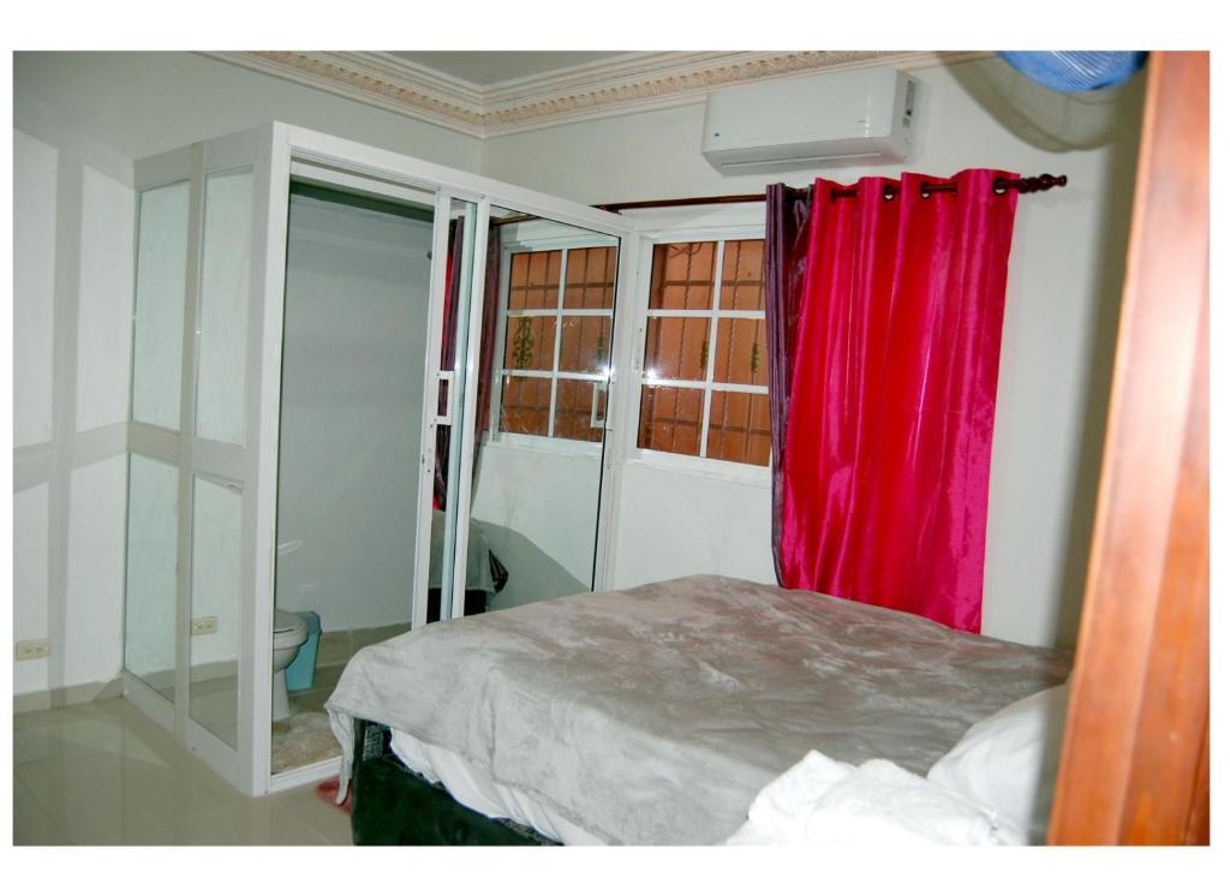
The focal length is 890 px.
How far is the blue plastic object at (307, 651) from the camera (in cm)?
353.5
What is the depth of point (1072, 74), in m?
1.209
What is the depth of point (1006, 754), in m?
1.389
